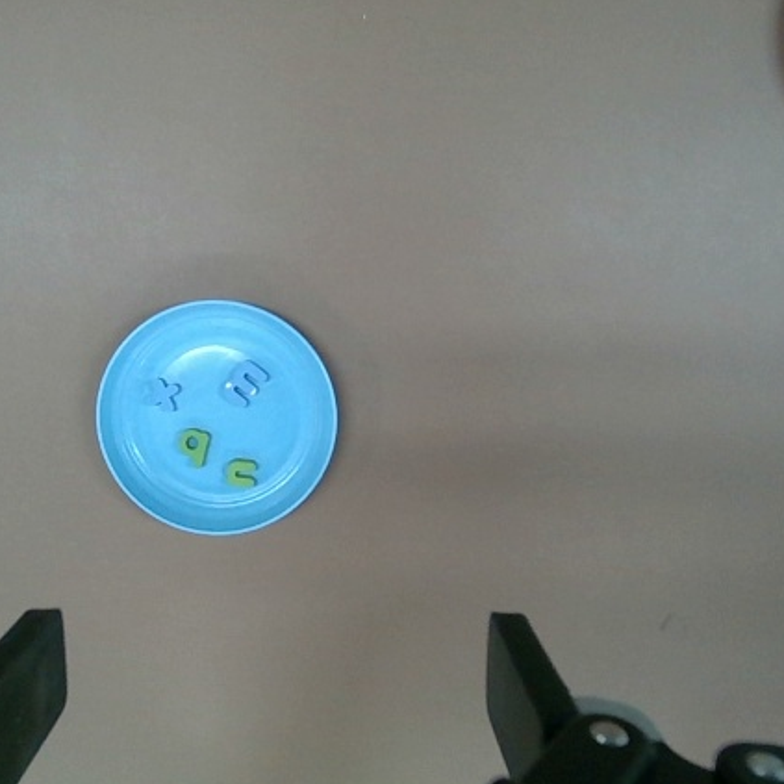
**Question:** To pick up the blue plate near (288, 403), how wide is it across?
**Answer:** My estimate is 20.0cm.

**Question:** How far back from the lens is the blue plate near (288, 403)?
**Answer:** The camera is 61.7cm from the blue plate near (288, 403).

